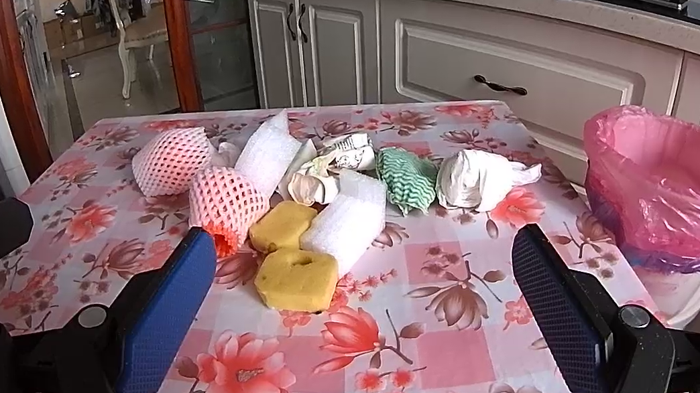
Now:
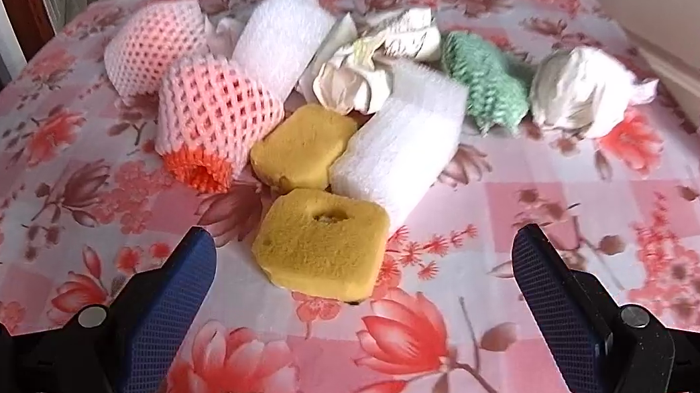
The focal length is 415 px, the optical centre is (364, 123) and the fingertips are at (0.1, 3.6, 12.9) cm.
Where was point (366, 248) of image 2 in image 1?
[323, 277]
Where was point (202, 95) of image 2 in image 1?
[220, 191]
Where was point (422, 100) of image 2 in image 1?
[357, 194]
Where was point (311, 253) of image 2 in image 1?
[290, 282]
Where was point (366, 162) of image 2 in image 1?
[323, 233]
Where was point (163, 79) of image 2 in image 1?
[191, 182]
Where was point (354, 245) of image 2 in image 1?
[316, 276]
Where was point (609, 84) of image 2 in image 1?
[490, 173]
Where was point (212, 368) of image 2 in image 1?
[229, 357]
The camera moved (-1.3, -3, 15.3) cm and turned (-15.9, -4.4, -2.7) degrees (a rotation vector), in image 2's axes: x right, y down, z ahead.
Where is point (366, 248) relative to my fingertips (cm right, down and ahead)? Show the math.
In image 1: (323, 277)
Lens distortion: too large to triangulate
Estimated depth ≈ 20.2 cm
Right of the camera ≈ 0.1 cm
Down from the camera ≈ 6.3 cm
From the fingertips = (right, down, depth) − fingertips = (0.1, 6.3, 20.2) − (0.1, 3.6, 12.9) = (0.0, 2.7, 7.3) cm
Would closing now pinch that exact spot? no
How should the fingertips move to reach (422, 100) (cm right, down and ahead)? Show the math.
In image 1: (357, 194)
Lens distortion: small
With the camera's turn undone = (357, 194) rotated by (15.9, 4.4, 2.7) degrees = (388, 78)
Parallax in x = 388 − 422 = -34 px
Pixels from centre = 388 − 364 = 24 px
Depth = (focal length × move right − pixels from centre × move ahead) ÷ parallax = (415 × (-1.3) − 24 × 15.3) ÷ (-34) = (-539.5 − 367.2) ÷ (-34) = -906.7 ÷ (-34) = 26.7 cm
Right of the camera = (x − centre x) × depth ÷ focal length = (422 − 364) × 26.7 ÷ 415 = 3.7 cm
Down from the camera = (y − centre y) × depth ÷ focal length = (100 − 123) × 26.7 ÷ 415 = -1.5 cm
From the fingertips = (right, down, depth) − fingertips = (3.7, -1.5, 26.7) − (0.1, 3.6, 12.9) = (3.6, -5.1, 13.8) cm
Would closing now pinch that exact spot? no
